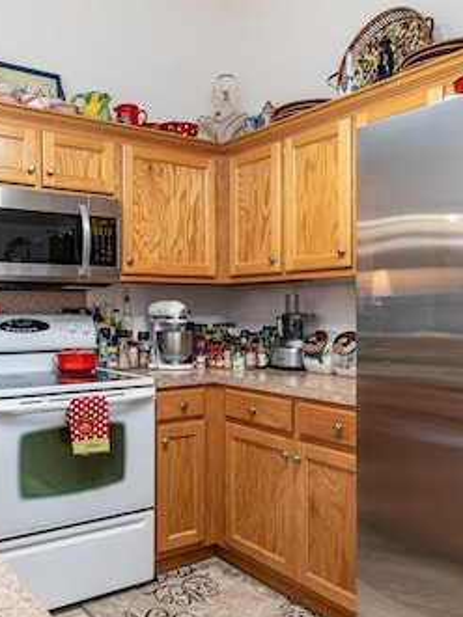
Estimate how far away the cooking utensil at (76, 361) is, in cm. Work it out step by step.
Edge pixels: (54, 361), (97, 361)
Physical size ≈ 21.0 cm
Apparent size = 97 - 54 = 43 px
Focal length ≈ 560 px
Depth = focal length · physical size / apparent size = 560 · 21.0 / 43 = 273.5 cm
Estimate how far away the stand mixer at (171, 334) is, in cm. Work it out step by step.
Edge pixels: (169, 299), (176, 370)
Physical size ≈ 37.1 cm
Apparent size = √((176 - 169)² + (370 - 299)²) = 71 px
Depth = focal length · physical size / apparent size = 560 · 37.1 / 71 = 292.6 cm
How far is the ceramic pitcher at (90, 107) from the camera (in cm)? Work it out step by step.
Edge pixels: (72, 100), (111, 100)
Physical size ≈ 19.5 cm
Apparent size = 111 - 72 = 39 px
Depth = focal length · physical size / apparent size = 560 · 19.5 / 39 = 280.0 cm
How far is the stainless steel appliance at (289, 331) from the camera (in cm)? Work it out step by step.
Edge pixels: (289, 293), (286, 370)
Physical size ≈ 40.0 cm
Apparent size = √((289 - 286)² + (370 - 293)²) = 77 px
Depth = focal length · physical size / apparent size = 560 · 40.0 / 77 = 290.9 cm
